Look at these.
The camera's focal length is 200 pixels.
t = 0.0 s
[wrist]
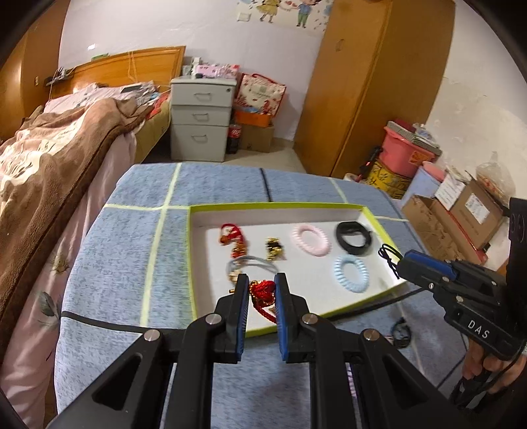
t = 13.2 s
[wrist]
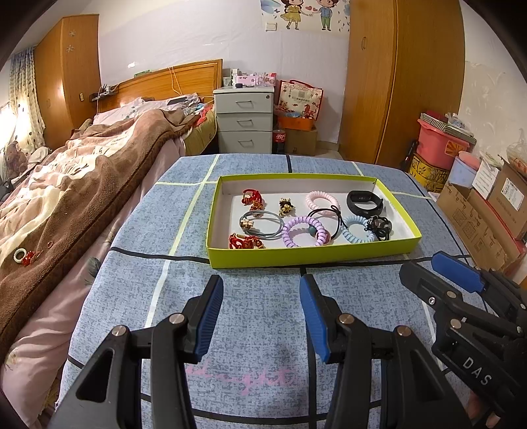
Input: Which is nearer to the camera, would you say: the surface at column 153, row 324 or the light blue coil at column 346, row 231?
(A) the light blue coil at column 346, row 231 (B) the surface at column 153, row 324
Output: B
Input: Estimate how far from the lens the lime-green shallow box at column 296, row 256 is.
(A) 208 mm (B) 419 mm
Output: A
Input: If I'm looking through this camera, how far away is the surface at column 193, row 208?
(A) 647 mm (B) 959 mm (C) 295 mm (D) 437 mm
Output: C
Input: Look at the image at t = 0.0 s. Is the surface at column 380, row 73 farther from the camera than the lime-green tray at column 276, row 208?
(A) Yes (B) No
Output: A
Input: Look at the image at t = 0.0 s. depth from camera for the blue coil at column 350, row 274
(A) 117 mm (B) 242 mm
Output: B
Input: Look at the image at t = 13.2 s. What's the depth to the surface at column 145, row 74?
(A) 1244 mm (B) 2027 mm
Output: A
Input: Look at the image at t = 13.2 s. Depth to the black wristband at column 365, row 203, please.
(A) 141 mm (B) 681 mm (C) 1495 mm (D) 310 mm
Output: D
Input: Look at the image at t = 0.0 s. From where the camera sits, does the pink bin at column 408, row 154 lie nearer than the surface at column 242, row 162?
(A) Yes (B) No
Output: A
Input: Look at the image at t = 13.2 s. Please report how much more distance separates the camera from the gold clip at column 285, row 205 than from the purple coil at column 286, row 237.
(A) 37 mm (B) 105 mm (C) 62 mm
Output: A
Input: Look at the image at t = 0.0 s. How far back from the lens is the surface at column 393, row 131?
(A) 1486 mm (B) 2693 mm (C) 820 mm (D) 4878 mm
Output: C
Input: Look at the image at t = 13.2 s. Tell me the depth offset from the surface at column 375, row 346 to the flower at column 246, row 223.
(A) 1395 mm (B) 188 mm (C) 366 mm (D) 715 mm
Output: B
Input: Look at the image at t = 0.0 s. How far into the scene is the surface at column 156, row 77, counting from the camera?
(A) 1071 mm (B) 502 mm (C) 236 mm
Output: A
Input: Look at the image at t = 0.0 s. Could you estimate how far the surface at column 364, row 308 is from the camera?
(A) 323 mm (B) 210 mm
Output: B
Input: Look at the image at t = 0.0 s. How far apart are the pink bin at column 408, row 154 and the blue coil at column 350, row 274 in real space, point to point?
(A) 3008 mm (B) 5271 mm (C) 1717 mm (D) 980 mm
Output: D
